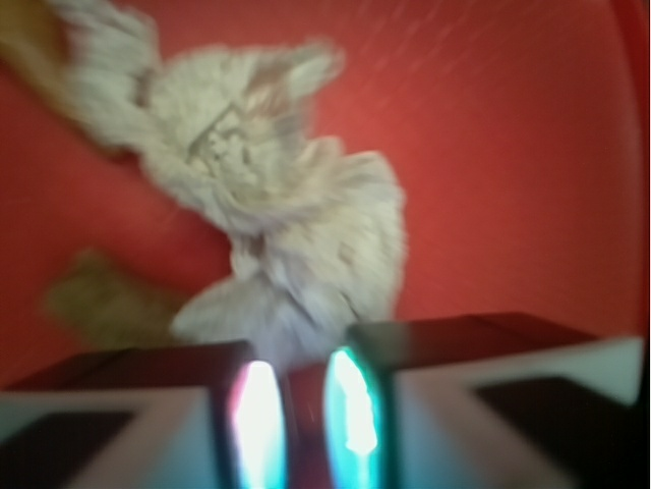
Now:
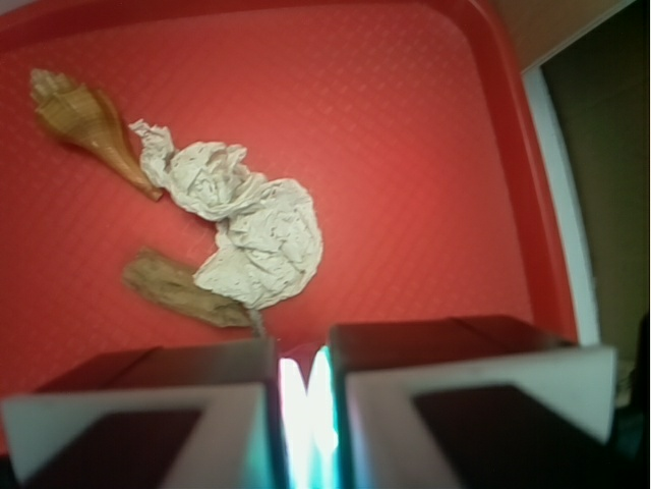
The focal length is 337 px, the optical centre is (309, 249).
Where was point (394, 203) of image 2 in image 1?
[504, 215]
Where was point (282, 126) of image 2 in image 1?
[358, 60]
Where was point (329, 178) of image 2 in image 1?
[420, 163]
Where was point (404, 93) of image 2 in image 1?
[536, 48]
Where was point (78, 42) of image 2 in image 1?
out of view
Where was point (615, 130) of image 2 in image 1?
out of view
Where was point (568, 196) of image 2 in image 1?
out of view
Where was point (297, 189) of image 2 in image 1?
[382, 178]
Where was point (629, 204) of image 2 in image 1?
out of view
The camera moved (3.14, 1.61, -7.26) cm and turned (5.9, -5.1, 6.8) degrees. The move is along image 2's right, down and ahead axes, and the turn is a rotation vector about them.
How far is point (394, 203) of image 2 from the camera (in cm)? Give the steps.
In image 1: (504, 215)
Lens distortion: small
Without the rotation = (504, 215) rotated by (-5.9, 5.1, -6.8) degrees = (541, 223)
Disparity in x = 541 - 394 = 147 px
Pixels from centre = 541 - 309 = 232 px
Depth = (focal length * move right - pixels from centre * move ahead) / disparity = (337 * 3.14 - 232 * (-7.26)) / 147 = (1058.18 - (-1684.32)) / 147 = 2742.5 / 147 = 18.7 cm
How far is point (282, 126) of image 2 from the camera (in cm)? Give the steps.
In image 1: (358, 60)
Lens distortion: small
Without the rotation = (358, 60) rotated by (-5.9, 5.1, -6.8) degrees = (366, 95)
Disparity in x = 366 - 282 = 84 px
Pixels from centre = 366 - 309 = 57 px
Depth = (focal length * move right - pixels from centre * move ahead) / disparity = (337 * 3.14 - 57 * (-7.26)) / 84 = (1058.18 - (-413.82)) / 84 = 1472 / 84 = 17.5 cm
